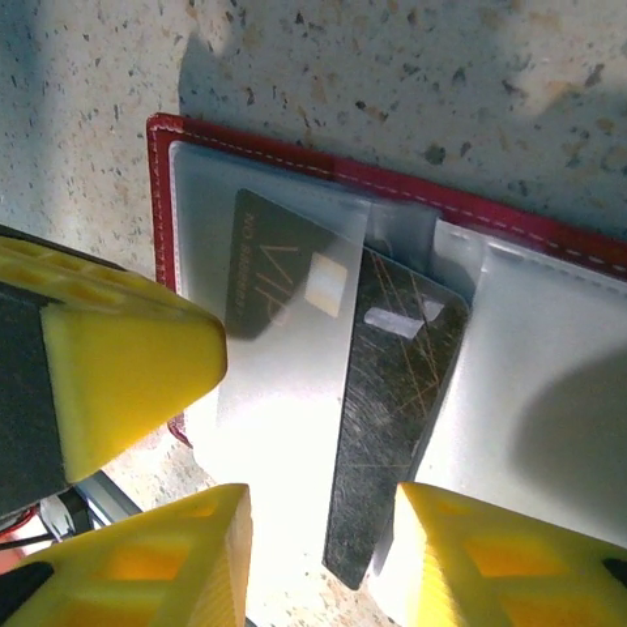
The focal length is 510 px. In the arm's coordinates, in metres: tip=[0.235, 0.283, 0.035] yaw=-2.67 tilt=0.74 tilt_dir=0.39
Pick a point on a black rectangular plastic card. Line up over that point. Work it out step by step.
Black rectangular plastic card: pixel (391, 393)
Where the gripper would land: (382, 460)
Error right in the picture ≈ 0.001 m
Error up in the picture ≈ 0.016 m
Picture right, in the arm's axes = (cos(yaw), sin(yaw)) = (cos(-2.67), sin(-2.67)) = (-0.891, -0.454)
Picture up, in the arm's axes = (-sin(yaw), cos(yaw)) = (0.454, -0.891)
Move = error right · picture right + error up · picture up = 0.001 · (-0.891, -0.454) + 0.016 · (0.454, -0.891) = (0.006, -0.015) m
Target = tip + move = (0.235, 0.283) + (0.006, -0.015) = (0.241, 0.268) m
Distance to move = √(0.006² + (-0.015)²) = 0.016 m
Already lined up (within 0.02 m)? 0.016 < 0.02, so yes
